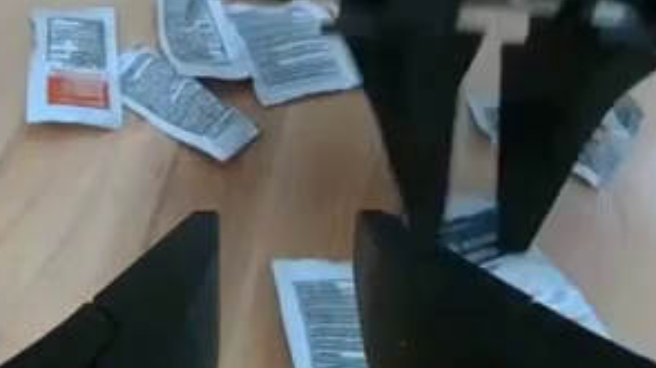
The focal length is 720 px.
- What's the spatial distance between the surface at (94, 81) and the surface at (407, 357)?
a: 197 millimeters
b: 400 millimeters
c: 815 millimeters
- a
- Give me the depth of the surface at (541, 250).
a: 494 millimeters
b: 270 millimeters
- b
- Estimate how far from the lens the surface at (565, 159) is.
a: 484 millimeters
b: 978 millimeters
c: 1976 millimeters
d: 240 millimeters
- d
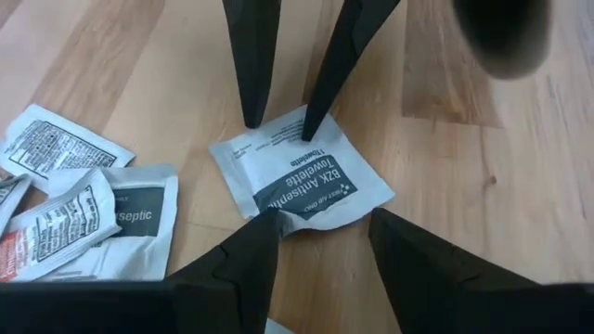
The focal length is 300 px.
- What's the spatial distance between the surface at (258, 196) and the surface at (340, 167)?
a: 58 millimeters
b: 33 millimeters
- b
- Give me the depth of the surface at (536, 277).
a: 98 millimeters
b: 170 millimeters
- a
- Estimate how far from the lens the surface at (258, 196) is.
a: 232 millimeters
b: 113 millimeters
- b
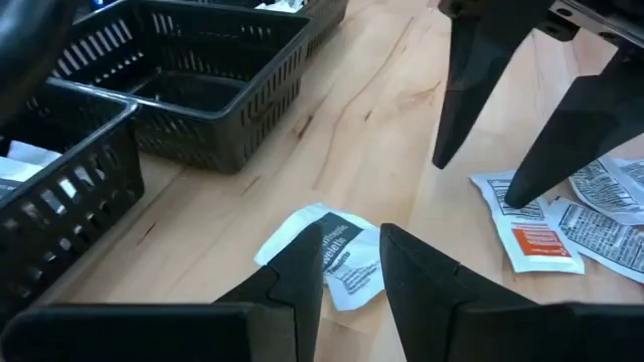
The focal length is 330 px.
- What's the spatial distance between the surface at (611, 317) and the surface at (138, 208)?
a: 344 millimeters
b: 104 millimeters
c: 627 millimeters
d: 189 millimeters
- d
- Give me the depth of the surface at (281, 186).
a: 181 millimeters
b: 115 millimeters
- a
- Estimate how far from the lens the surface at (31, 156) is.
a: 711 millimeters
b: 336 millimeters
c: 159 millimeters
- c
